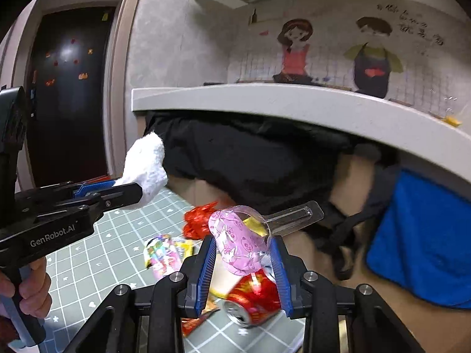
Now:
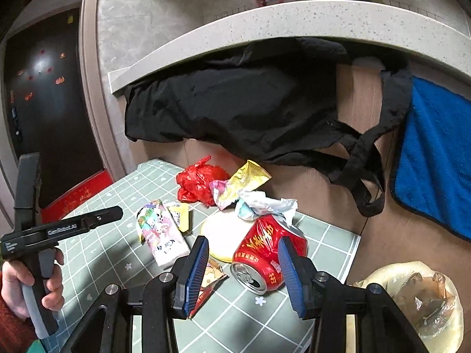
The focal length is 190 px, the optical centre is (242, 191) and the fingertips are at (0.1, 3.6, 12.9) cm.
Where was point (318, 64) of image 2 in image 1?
[322, 151]
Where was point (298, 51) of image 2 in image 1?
[308, 137]
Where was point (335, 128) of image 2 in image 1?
[326, 206]
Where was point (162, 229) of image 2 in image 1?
[169, 262]
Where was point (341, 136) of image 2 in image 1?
[330, 214]
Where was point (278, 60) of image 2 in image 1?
[290, 139]
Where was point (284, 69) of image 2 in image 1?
[294, 149]
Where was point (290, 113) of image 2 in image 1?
[293, 186]
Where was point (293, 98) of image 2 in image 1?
[297, 175]
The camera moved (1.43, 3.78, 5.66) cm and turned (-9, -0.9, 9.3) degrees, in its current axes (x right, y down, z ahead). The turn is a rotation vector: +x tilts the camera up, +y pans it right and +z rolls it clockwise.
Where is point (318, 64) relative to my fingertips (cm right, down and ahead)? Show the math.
In image 1: (322, 151)
Lens distortion: too large to triangulate
Depth ≈ 17.8 cm
Right of the camera ≈ 9.1 cm
Down from the camera ≈ -15.2 cm
Offset = (right, down, depth) − fingertips = (9.1, -15.2, 17.8) − (0.1, 3.6, 12.9) = (9.0, -18.8, 4.9) cm
Would closing now pinch that exact spot? no
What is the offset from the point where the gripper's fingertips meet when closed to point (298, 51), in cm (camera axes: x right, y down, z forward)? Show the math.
In image 1: (308, 137)
Lens distortion: too large to triangulate
Depth ≈ 17.8 cm
Right of the camera ≈ 6.8 cm
Down from the camera ≈ -17.0 cm
Offset = (right, down, depth) − fingertips = (6.8, -17.0, 17.8) − (0.1, 3.6, 12.9) = (6.7, -20.6, 4.9) cm
Would closing now pinch that exact spot? no
